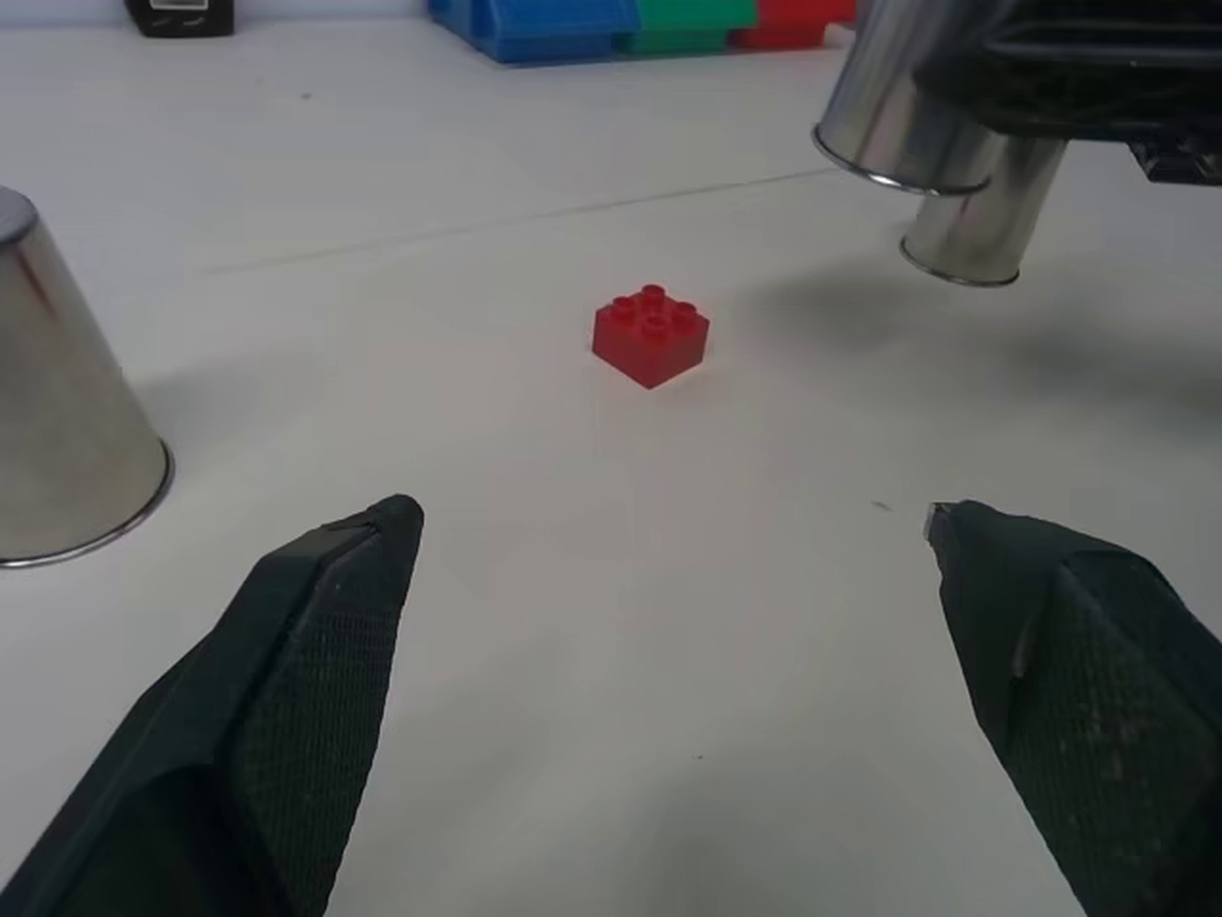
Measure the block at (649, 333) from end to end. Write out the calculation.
Physical size ≈ 4.0 cm
Opposite edges: (607, 306), (696, 365)
Apparent size = √((696 − 607)² + (365 − 306)²) = 107 px
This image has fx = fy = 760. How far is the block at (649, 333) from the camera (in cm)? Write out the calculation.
Distance from the camera = focal length × physical size ÷ apparent size = 760 × 4.0 ÷ 107 = 28.4 cm
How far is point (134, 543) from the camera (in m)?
0.202
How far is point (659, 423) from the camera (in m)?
0.262
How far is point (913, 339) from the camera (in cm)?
31.9
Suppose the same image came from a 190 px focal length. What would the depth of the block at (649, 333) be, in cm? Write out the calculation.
Distance from the camera = focal length × physical size ÷ apparent size = 190 × 4.0 ÷ 107 = 7.1 cm
